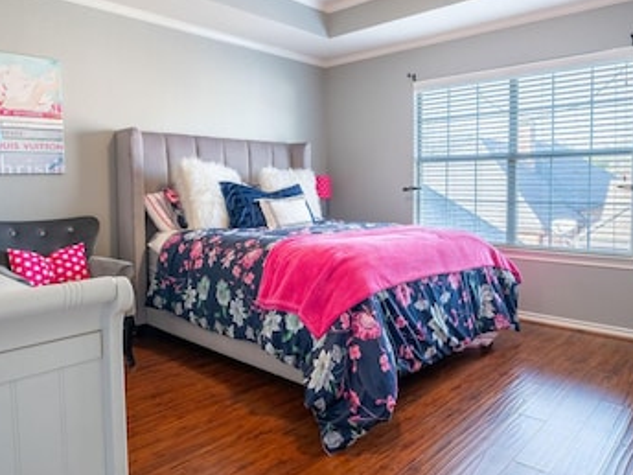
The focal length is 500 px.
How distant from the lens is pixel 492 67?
12.3 feet

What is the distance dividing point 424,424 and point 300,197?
6.63 feet

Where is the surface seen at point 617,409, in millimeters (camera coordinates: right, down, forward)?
(1404, 792, 2319)

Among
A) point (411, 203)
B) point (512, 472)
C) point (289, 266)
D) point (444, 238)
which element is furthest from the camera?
point (411, 203)

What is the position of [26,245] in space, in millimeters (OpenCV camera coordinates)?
(-1677, 37, 2965)

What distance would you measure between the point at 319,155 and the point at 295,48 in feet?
3.48

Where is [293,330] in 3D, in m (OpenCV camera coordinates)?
(-0.10, 0.42, 2.34)

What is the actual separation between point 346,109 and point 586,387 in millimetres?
3195

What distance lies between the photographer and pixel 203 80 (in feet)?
12.9

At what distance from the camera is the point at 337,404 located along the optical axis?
82.9 inches

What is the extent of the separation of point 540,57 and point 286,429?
10.0 ft

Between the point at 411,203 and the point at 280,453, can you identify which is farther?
the point at 411,203

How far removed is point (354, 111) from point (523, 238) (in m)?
1.98

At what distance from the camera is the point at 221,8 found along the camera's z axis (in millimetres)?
3395

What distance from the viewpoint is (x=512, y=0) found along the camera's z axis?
320 centimetres

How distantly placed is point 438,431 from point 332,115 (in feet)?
11.4

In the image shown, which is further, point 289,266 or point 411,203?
point 411,203

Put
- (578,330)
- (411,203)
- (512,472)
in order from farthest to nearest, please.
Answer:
(411,203)
(578,330)
(512,472)

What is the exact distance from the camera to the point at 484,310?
118 inches

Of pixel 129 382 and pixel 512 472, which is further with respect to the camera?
pixel 129 382

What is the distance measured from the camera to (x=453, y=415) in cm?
231

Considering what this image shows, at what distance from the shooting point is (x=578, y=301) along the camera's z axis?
3488 millimetres

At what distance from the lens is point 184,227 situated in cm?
353
